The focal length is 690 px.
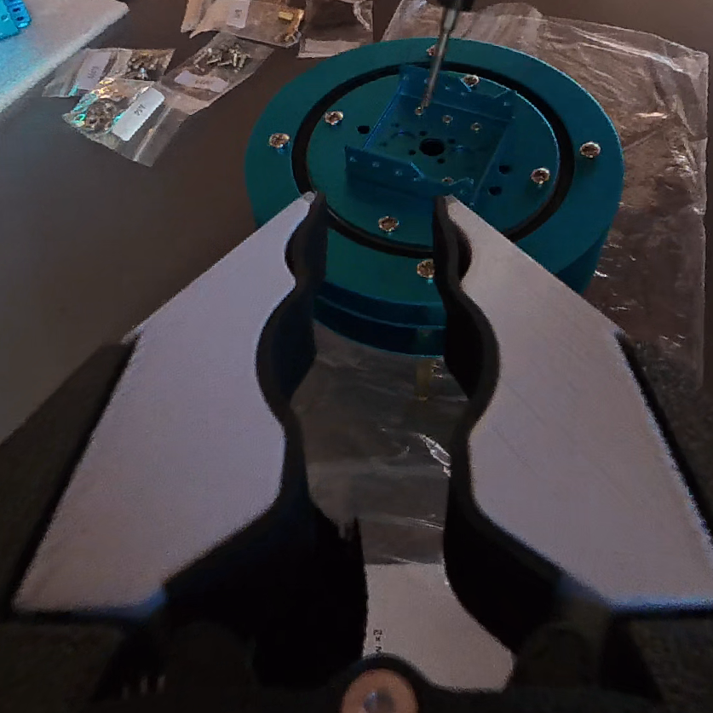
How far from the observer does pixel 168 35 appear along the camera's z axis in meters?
0.37

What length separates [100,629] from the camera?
6.6cm

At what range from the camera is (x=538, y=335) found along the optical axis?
9.4 cm

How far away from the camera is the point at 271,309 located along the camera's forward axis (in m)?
0.10

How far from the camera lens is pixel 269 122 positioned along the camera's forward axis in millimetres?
222
